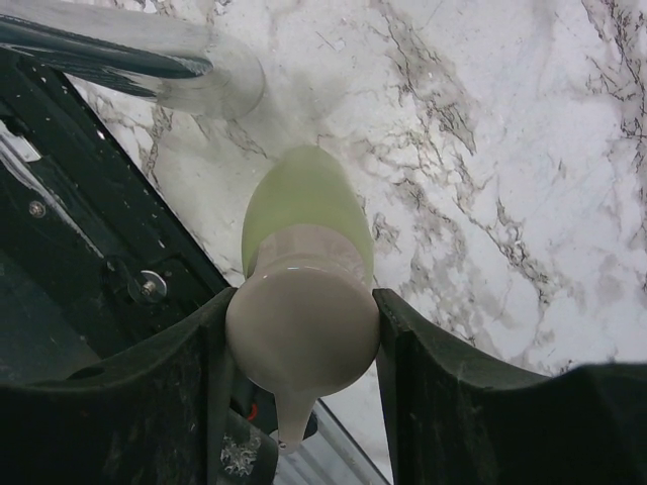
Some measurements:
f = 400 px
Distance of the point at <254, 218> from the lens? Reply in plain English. From the viewpoint of this photo, the point at <254, 218> is 7in away.
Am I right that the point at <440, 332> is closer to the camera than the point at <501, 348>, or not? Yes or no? yes
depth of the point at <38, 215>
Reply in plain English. The distance between the lens and the point at <38, 215> is 11in.
